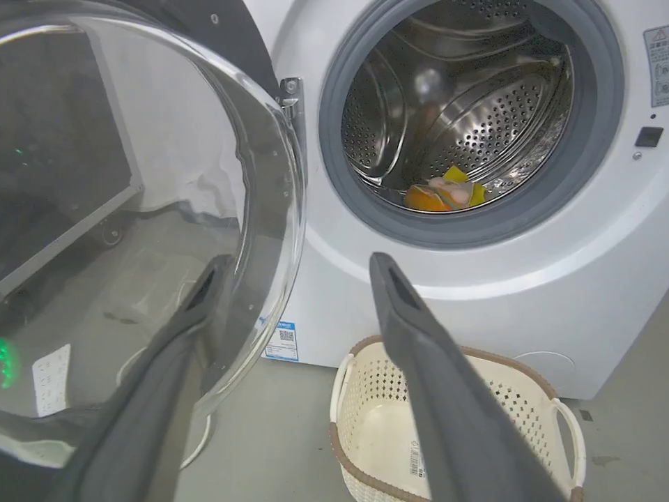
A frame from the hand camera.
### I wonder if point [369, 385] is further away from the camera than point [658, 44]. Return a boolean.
true

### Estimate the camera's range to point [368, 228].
20.2 inches

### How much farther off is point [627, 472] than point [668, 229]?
4.9 inches

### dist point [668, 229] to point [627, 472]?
15.8 inches

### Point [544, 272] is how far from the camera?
19.6 inches

